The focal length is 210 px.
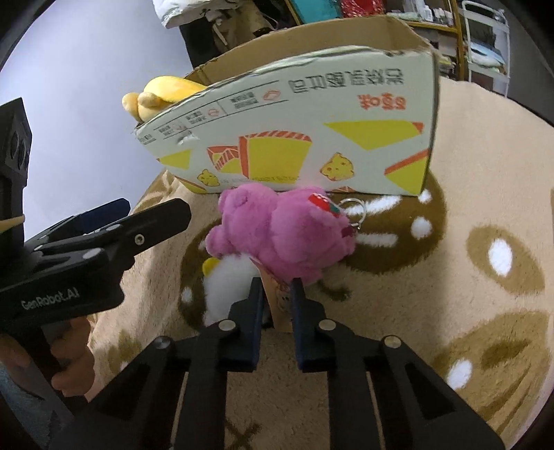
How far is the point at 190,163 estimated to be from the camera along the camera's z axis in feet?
0.59

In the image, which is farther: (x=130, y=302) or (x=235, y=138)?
(x=130, y=302)

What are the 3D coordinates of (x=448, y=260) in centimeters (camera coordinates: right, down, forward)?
(11.6, 2.1, 10.9)

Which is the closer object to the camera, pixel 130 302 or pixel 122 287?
pixel 130 302

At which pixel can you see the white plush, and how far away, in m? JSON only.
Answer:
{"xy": [229, 287], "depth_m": 0.130}

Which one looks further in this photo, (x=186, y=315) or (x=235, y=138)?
(x=186, y=315)

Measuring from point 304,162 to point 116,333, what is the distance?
1.025 ft

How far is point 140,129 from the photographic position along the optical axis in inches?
5.70

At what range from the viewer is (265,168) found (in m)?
0.16

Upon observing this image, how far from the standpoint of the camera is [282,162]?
0.494ft

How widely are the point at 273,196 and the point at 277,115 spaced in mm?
56

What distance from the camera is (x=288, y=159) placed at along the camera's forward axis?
0.15 meters

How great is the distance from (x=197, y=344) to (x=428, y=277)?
0.14 m

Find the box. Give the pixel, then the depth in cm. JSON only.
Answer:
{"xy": [298, 138], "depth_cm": 12.5}

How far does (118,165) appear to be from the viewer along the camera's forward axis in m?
0.83

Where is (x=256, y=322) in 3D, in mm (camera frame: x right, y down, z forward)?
(-8, 39, 83)

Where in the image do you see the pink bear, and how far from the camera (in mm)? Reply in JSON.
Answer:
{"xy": [280, 232], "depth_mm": 129}

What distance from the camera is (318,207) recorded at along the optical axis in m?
0.12

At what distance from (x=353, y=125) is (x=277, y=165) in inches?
2.69

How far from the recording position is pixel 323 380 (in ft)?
0.36
